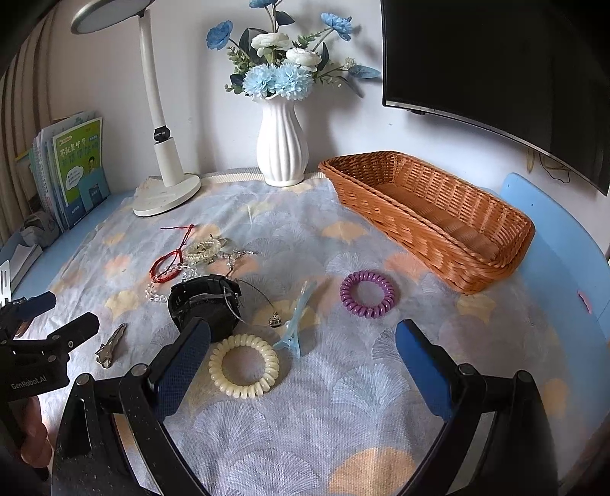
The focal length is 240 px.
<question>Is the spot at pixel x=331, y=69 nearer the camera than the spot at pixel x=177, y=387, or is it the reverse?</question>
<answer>The spot at pixel x=177, y=387, I think.</answer>
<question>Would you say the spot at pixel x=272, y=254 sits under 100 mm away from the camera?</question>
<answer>Nope.</answer>
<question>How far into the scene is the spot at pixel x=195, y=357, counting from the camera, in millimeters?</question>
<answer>84 mm.</answer>
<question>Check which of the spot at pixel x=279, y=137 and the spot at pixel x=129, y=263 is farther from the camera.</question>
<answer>Farther: the spot at pixel x=279, y=137</answer>
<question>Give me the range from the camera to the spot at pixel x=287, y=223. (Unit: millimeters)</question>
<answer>320 mm.</answer>
